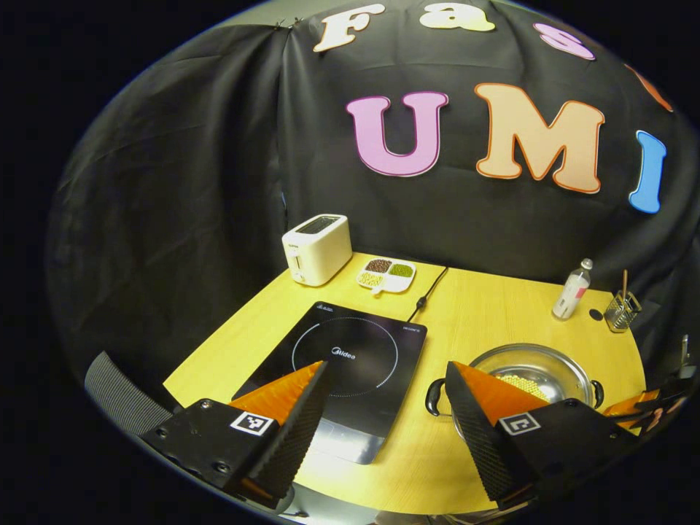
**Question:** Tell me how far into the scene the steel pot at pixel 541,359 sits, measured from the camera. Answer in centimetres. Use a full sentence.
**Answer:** The camera is separated from the steel pot at pixel 541,359 by 27.7 centimetres.

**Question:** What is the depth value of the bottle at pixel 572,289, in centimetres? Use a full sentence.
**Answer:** The z-distance from the camera to the bottle at pixel 572,289 is 34.7 centimetres.

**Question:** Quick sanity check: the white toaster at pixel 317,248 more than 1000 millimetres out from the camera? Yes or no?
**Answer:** No.

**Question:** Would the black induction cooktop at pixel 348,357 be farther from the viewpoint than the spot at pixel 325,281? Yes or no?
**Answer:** No.

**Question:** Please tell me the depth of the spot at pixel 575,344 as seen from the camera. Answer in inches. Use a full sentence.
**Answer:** Looking through the camera, the spot at pixel 575,344 is about 12.2 inches away.

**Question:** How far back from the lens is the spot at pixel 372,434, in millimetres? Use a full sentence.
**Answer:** The spot at pixel 372,434 has a depth from the camera of 246 millimetres.

